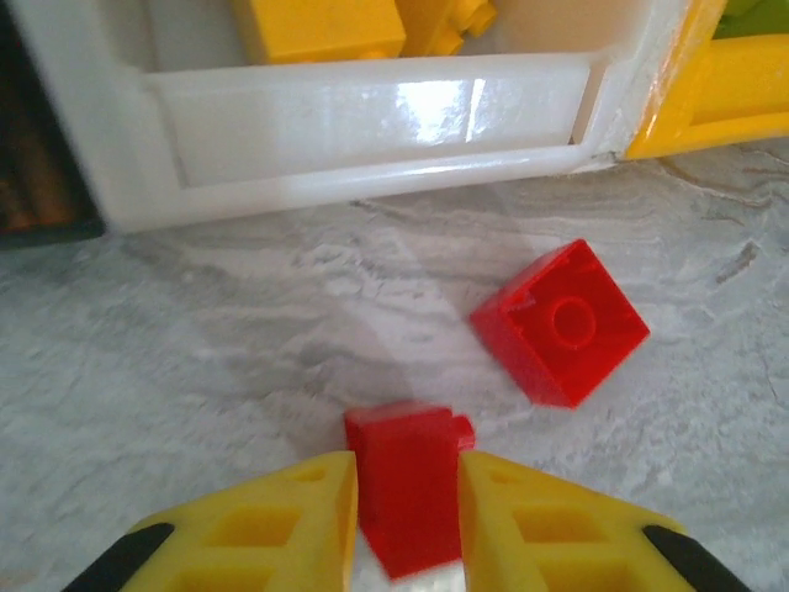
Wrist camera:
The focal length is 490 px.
To reach the white bin at x=370, y=117, which vertical direction in the picture must the red lego at x=401, y=481 travel? -> Up
Would the fingertips overshoot the level of the white bin at x=370, y=117 were the gripper moved 2 centimeters forward along its axis? Reply YES or NO. -> NO
